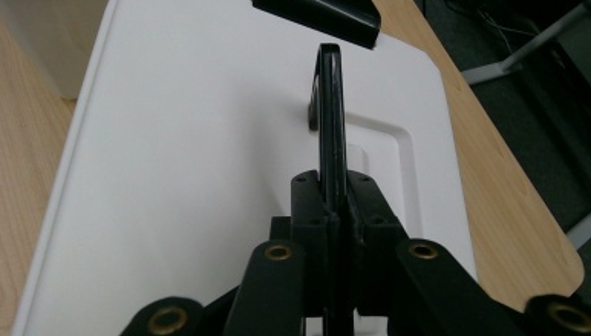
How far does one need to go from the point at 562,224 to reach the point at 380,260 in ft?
5.299

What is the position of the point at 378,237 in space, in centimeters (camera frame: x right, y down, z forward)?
(1.9, 1.5, 7.4)

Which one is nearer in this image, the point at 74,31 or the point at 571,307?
the point at 571,307

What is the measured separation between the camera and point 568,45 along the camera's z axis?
1254 mm

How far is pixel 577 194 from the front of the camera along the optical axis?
4.556 ft

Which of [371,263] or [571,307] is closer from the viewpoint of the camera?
[571,307]

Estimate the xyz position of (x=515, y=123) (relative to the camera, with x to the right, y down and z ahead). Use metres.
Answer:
(0.950, -0.192, 1.417)

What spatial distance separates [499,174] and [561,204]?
4.232 feet

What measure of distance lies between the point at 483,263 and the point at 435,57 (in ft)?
0.813

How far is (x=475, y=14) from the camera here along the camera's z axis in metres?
1.582

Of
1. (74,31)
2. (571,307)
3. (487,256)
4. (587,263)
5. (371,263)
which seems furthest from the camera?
(587,263)

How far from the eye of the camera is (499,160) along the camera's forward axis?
1.256 feet

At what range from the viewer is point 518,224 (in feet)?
1.168

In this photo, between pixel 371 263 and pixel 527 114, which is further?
pixel 527 114

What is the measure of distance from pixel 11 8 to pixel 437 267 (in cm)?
22.5

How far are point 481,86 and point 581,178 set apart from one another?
0.603 m

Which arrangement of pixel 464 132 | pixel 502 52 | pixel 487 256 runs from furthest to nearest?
1. pixel 502 52
2. pixel 464 132
3. pixel 487 256

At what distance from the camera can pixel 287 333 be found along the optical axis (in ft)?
0.163

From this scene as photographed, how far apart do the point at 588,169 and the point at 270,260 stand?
1.935m

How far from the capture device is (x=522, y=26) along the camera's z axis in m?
1.663

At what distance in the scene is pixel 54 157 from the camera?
23.9 cm

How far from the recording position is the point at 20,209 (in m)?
0.221

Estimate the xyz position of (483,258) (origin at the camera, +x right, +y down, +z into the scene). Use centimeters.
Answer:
(18.7, 9.0, 32.5)
